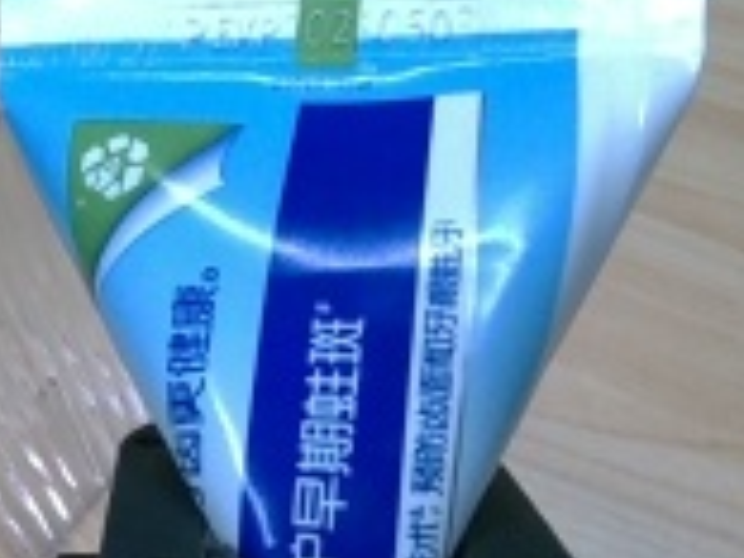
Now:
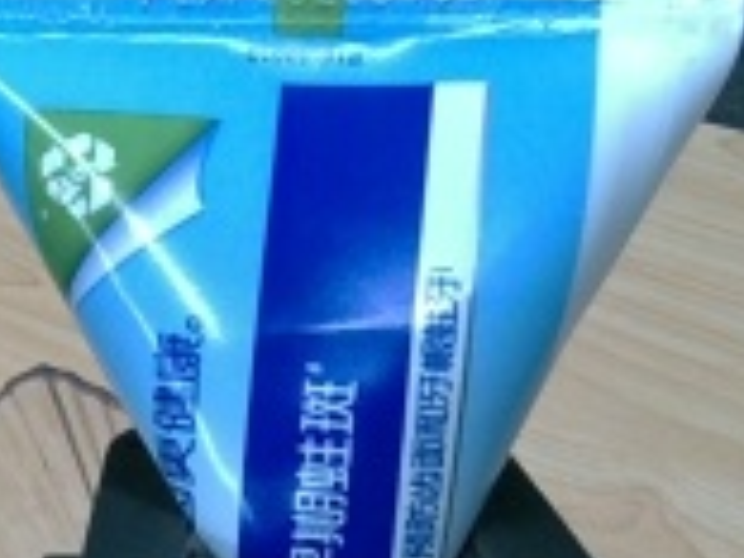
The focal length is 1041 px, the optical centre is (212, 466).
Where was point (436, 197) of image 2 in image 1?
moved
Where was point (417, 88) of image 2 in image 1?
moved
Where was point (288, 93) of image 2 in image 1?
moved
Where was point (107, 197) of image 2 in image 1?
moved
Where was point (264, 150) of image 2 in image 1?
moved
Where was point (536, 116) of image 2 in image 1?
moved
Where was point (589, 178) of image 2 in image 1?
moved
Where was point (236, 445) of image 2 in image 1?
moved
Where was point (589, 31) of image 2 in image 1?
moved
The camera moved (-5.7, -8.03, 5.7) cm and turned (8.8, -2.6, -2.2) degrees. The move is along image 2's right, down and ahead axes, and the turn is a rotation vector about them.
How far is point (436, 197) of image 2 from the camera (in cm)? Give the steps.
Match in image 1: it moved, so can't triangulate
Estimated depth ≈ 7.4 cm
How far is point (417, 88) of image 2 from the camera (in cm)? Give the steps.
Match in image 1: it moved, so can't triangulate
Estimated depth ≈ 7.4 cm
